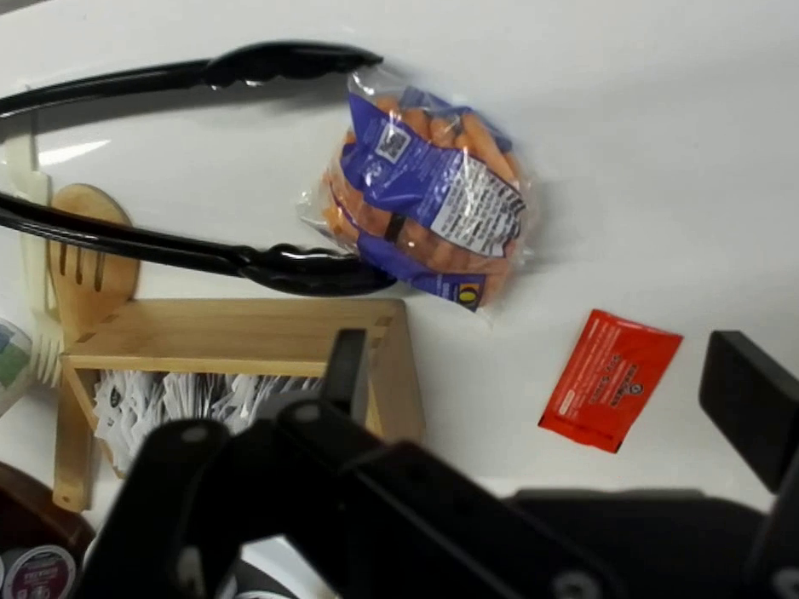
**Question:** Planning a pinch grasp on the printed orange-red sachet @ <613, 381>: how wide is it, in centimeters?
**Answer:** My estimate is 4.6 cm.

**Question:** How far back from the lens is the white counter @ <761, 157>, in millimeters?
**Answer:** Roughly 255 mm from the viewpoint.

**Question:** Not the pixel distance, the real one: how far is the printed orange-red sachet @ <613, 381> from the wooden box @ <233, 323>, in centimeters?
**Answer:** Looks like 20.1 cm.

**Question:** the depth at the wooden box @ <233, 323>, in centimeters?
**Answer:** It's 33.4 cm away.

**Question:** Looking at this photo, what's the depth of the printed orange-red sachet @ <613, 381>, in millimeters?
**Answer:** It's about 321 mm away.

